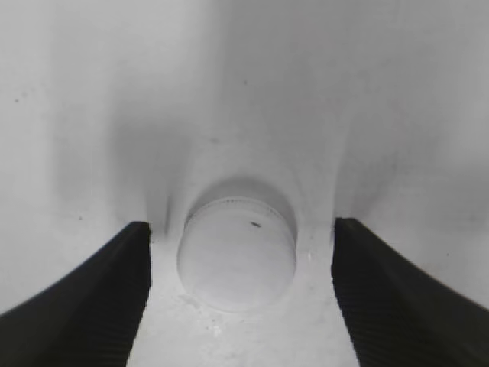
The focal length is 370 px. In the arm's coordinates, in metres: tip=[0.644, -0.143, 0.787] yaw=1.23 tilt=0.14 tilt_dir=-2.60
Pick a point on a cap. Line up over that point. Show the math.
Cap: pixel (238, 254)
Spot straight below the gripper: (243, 245)
Gap right in the image ≈ -0.002 m
Gap up in the image ≈ -0.004 m
Image right, in the arm's axes = (cos(yaw), sin(yaw)) = (cos(1.23), sin(1.23)) = (0.334, 0.942)
Image up, in the arm's axes = (-sin(yaw), cos(yaw)) = (-0.942, 0.334)
Move = gap right × image right + gap up × image up = -0.002 × (0.334, 0.942) + (-0.004) × (-0.942, 0.334) = (0.003, -0.003) m
New position = tip + move = (0.644, -0.143) + (0.003, -0.003) = (0.647, -0.146) m
Distance to move = √(0.003² + (-0.003)²) = 0.004 m
Lined up to begin with (within 0.02 m)? 0.004 < 0.02, so yes
